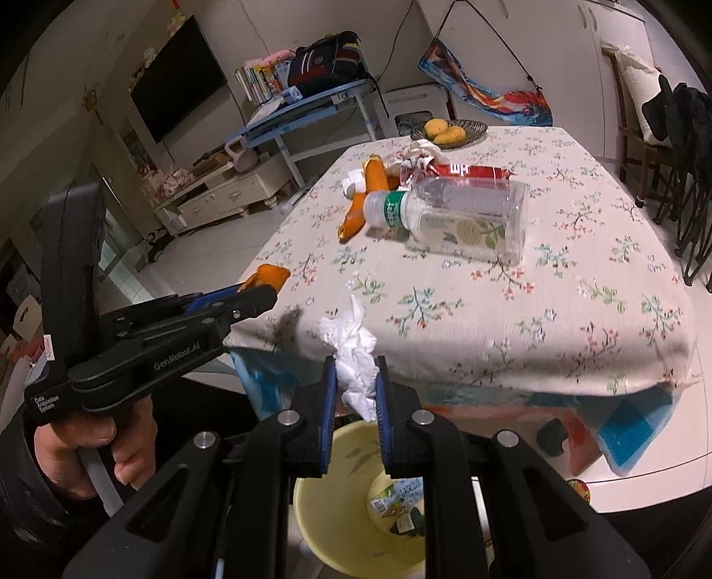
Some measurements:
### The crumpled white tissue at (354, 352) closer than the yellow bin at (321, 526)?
Yes

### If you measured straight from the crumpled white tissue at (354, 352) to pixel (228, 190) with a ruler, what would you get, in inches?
Approximately 76.1 inches.

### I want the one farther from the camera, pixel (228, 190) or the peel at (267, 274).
Pixel (228, 190) is further away.

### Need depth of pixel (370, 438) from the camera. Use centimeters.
Pixel (370, 438) sits about 35.8 centimeters away.

